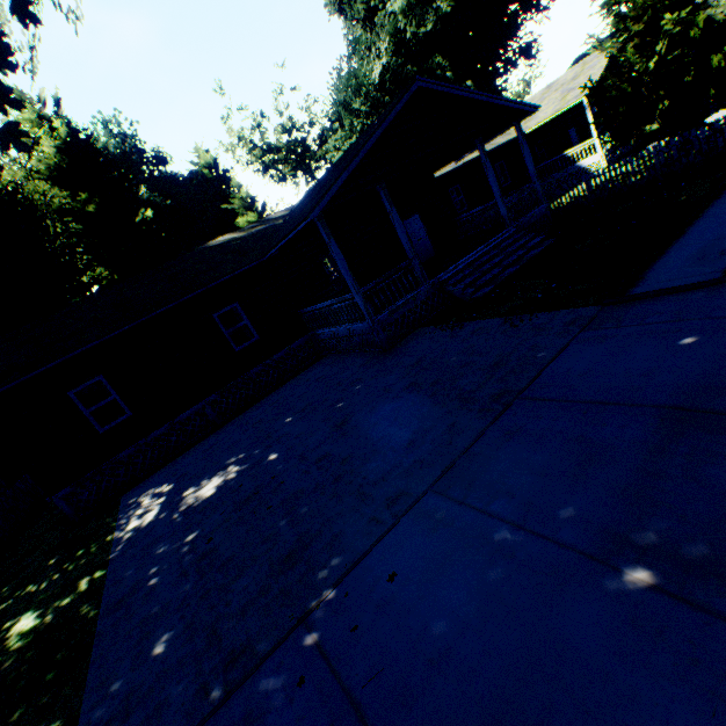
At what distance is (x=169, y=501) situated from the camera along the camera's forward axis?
927cm

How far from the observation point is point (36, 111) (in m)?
27.9

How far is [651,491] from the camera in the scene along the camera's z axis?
3.40 m

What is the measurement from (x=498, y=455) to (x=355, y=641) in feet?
8.90

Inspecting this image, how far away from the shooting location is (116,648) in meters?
5.23

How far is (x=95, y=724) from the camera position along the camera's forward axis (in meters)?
4.24

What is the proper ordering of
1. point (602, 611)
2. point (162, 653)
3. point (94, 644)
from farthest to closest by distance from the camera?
point (94, 644) > point (162, 653) > point (602, 611)

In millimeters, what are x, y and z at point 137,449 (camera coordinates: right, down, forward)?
(-7629, 2923, 12552)

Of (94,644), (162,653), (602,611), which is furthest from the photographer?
(94,644)

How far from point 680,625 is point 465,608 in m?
1.51

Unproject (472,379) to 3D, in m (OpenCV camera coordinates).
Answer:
(2.12, 0.32, 7.18)

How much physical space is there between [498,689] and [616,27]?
21086 millimetres

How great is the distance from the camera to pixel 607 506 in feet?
11.4

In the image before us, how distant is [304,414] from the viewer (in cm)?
1014

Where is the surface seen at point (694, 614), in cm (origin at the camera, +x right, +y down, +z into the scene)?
(224, 170, 252)

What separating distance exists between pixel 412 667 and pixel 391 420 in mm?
4474

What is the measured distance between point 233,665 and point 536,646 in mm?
3194

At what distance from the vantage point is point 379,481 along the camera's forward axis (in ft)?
18.7

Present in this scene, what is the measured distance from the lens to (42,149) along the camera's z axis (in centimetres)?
2782

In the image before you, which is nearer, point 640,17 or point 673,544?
point 673,544

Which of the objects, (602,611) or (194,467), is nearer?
(602,611)

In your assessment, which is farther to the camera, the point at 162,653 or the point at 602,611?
the point at 162,653

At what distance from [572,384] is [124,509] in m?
11.6
